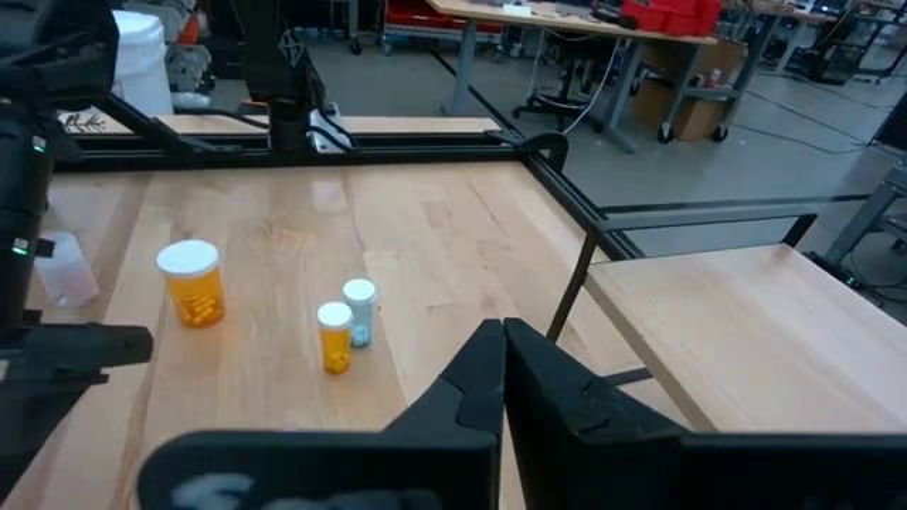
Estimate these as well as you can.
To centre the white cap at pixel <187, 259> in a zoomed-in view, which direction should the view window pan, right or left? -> left
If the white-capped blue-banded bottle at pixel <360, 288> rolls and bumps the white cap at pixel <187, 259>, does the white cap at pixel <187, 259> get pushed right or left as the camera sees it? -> left
